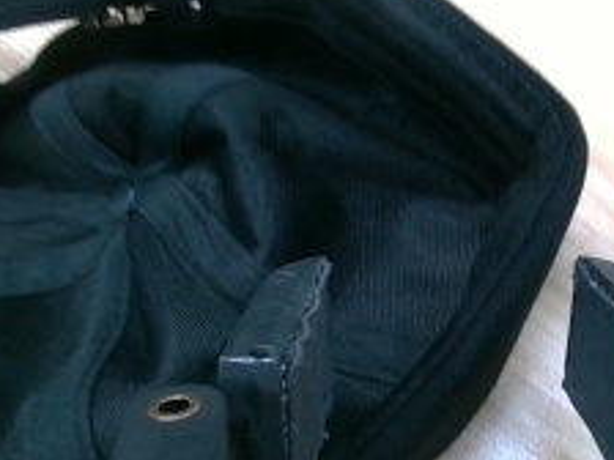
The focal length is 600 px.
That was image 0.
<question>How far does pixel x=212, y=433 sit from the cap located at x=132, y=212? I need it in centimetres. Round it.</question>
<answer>10 centimeters</answer>
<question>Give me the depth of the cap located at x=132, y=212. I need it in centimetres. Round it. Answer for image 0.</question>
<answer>15 centimeters</answer>
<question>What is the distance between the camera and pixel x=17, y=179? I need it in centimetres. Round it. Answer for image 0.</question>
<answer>19 centimeters</answer>
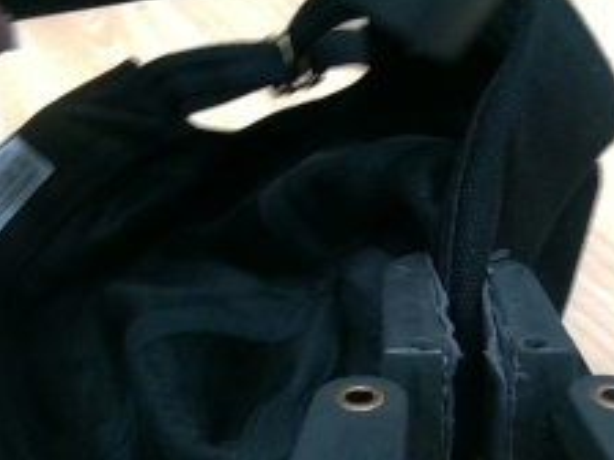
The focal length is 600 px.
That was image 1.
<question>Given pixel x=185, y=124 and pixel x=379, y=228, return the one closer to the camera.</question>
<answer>pixel x=379, y=228</answer>
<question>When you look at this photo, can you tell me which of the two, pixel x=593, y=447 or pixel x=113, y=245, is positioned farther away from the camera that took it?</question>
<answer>pixel x=113, y=245</answer>
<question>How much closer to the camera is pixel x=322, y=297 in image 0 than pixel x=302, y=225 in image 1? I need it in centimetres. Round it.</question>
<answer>10 centimeters</answer>
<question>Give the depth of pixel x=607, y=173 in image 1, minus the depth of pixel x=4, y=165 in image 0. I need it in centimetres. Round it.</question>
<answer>9 centimeters</answer>
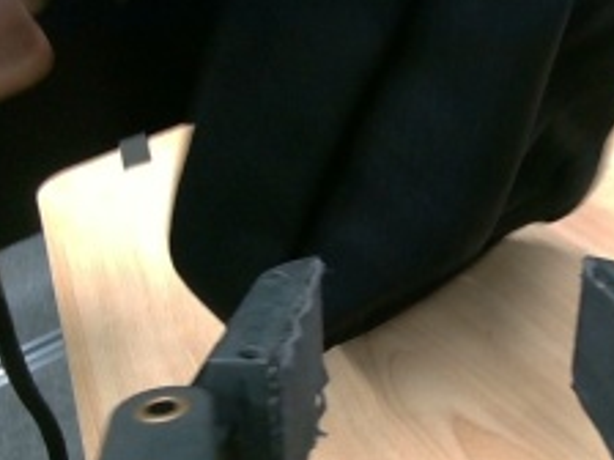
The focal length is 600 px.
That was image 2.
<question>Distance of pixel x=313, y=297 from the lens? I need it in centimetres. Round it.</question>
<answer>9 centimeters</answer>
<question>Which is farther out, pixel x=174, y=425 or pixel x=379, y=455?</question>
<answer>pixel x=379, y=455</answer>
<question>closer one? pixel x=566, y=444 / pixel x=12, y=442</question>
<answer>pixel x=566, y=444</answer>
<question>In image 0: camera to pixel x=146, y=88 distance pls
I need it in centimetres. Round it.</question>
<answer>16 centimeters</answer>
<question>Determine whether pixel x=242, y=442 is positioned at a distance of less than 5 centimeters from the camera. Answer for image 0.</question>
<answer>no</answer>
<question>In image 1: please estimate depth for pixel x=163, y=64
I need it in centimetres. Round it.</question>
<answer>21 centimeters</answer>
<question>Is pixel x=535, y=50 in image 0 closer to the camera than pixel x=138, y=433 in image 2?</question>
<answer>no</answer>
